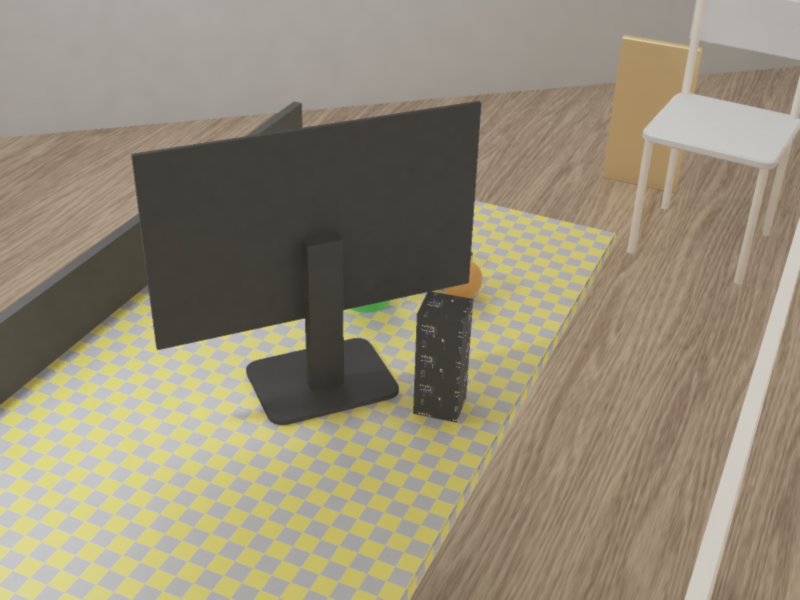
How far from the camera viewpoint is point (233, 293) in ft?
5.202

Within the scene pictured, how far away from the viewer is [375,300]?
169.9 cm

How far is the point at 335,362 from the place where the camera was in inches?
66.87

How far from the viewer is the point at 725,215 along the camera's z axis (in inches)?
158.00

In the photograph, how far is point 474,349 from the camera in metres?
1.833

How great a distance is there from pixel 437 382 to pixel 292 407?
23.4cm

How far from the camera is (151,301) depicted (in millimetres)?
1537

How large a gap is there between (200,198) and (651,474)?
1745mm

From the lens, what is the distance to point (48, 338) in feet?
5.744

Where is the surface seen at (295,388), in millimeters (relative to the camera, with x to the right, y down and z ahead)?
(-168, 142, 1717)

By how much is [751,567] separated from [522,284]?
3.483ft

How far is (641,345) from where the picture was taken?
330.7 cm

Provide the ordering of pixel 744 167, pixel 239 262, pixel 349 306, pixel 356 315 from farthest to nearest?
1. pixel 744 167
2. pixel 356 315
3. pixel 349 306
4. pixel 239 262

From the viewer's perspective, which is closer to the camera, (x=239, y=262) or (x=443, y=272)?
(x=239, y=262)

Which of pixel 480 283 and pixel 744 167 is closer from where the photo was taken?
pixel 480 283

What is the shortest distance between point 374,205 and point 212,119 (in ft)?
10.469

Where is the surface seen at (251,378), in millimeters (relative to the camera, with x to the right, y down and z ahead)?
(-241, 128, 1736)
